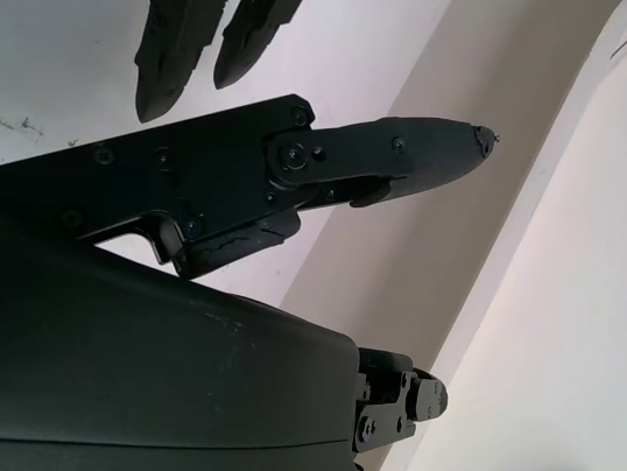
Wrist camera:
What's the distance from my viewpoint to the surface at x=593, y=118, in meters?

0.983 m

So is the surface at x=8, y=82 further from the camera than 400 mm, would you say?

nope

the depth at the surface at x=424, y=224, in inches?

36.4 in

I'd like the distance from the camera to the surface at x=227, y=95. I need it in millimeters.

377 mm

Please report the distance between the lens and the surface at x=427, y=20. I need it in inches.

32.7 in

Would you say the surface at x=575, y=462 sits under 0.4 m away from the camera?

nope

